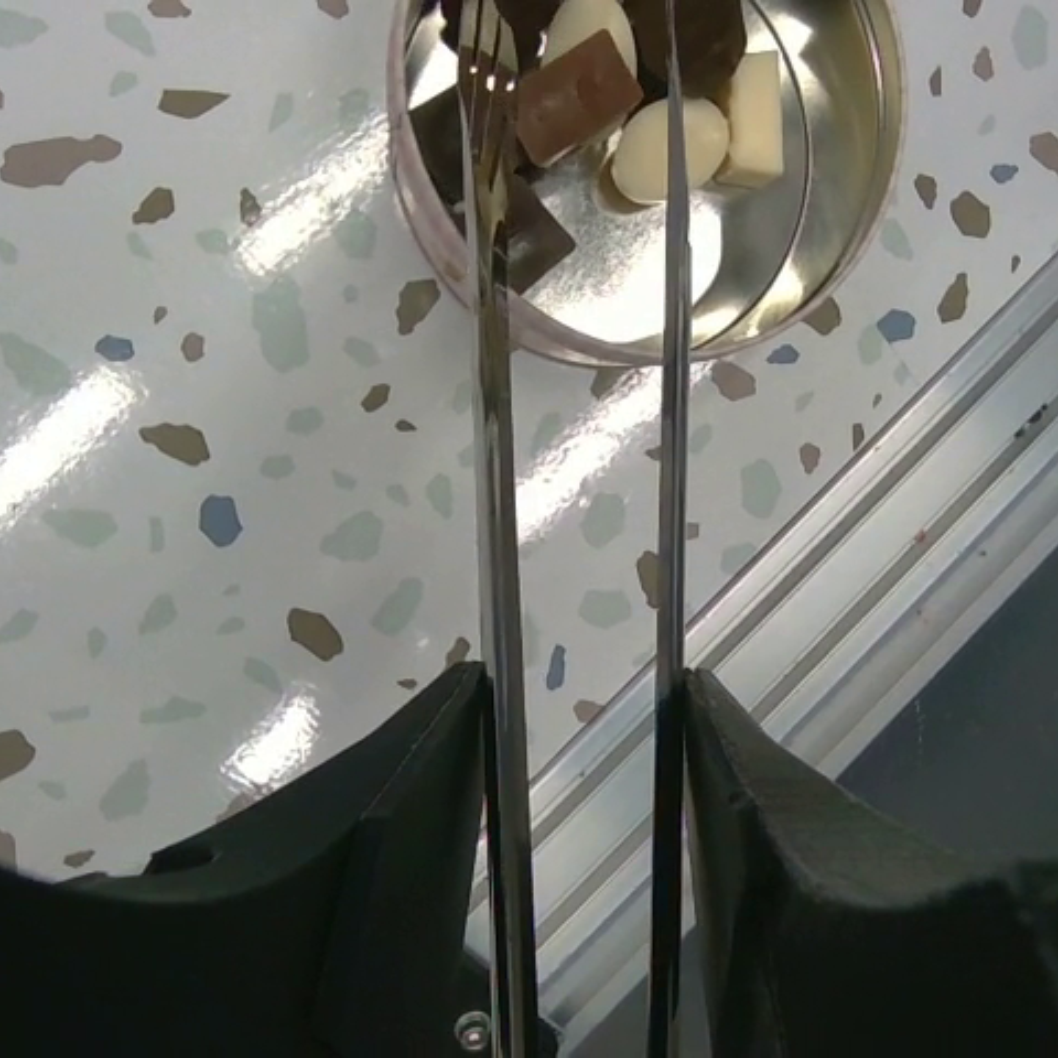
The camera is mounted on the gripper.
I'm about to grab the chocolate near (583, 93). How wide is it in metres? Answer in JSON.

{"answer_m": 0.023}

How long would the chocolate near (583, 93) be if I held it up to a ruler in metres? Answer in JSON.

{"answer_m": 0.034}

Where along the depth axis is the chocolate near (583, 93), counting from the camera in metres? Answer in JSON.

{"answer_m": 0.235}

